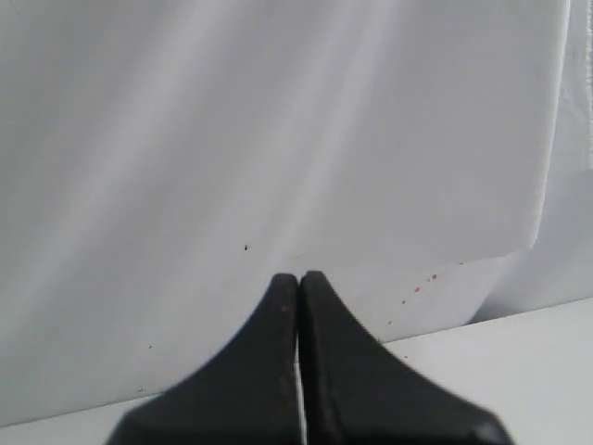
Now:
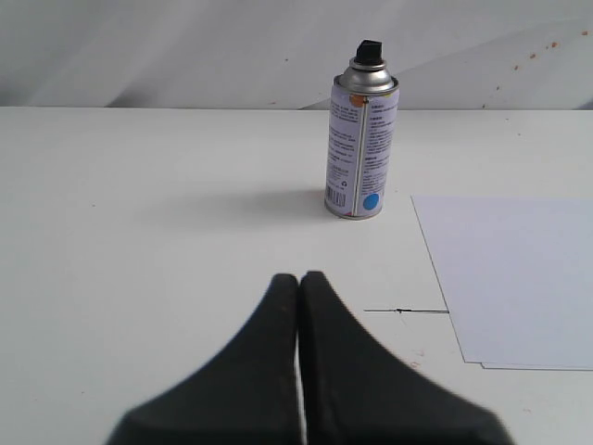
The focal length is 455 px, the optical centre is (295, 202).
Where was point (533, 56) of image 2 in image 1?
[417, 289]
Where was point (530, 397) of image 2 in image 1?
out of view
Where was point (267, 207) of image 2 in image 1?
out of view
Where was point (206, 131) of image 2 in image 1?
out of view
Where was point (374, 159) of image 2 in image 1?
out of view
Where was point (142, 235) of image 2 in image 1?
out of view
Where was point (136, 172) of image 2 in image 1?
out of view
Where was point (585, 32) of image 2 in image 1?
[461, 263]
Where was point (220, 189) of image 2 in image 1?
out of view
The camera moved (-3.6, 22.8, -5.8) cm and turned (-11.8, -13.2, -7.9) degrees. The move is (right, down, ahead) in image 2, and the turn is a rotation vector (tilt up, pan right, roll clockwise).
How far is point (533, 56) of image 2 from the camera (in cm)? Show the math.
Match in image 1: (417, 289)
Lens distortion: small
Corrected for the turn = (417, 289) rotated by (11.8, 13.2, 7.9) degrees = (527, 222)
Disparity in y = 222 - 56 = 166 px
Pixels from centre = 222 - 202 = 20 px
Depth = (focal length × move down - pixels from centre × move ahead) / disparity = (455 × 22.8 - 20 × (-5.8)) / 166 = (10374 - (-116)) / 166 = 10490 / 166 = 63.2 cm
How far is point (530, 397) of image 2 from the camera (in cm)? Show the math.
Match in image 1: out of view, so can't triangulate
Estimated depth ≈ 29.4 cm
